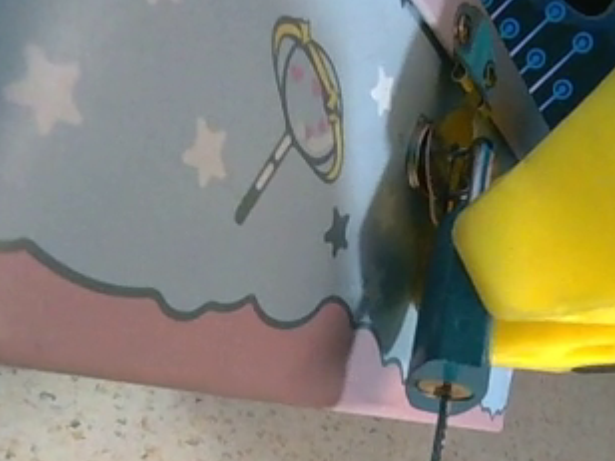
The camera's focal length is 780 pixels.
How far is point (x=420, y=124) from me, looking through this camera?
1. 12 centimetres
2. 6 centimetres
3. 25 centimetres
Answer: 1
Is point (x=16, y=196) or the padlock near (x=440, y=332) the nearer one?
1. the padlock near (x=440, y=332)
2. point (x=16, y=196)
Answer: 2
Can you estimate how far the padlock near (x=440, y=332) is from point (x=450, y=458)?
1. 25 centimetres
2. 13 centimetres
Answer: 1
Which is further into the scene, point (x=450, y=458) or point (x=538, y=50)?
1. point (x=538, y=50)
2. point (x=450, y=458)
Answer: 1
Distance, point (x=420, y=124) to point (x=348, y=124) (cm)? Round it.
Answer: 2 centimetres
